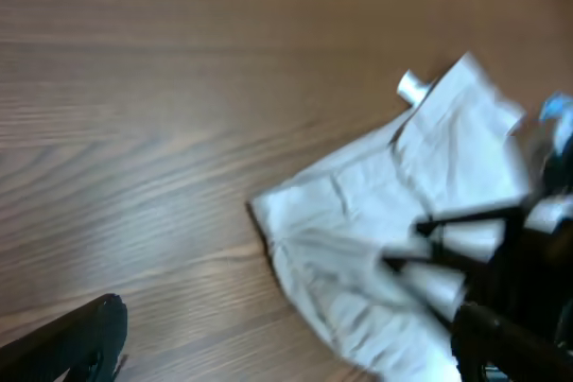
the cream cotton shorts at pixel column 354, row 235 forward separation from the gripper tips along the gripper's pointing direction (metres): 0.28
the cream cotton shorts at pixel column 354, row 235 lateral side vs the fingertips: right
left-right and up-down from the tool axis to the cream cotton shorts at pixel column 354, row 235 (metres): right: 0.07, down: 0.15
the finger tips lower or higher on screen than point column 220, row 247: lower
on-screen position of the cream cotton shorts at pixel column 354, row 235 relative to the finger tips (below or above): above
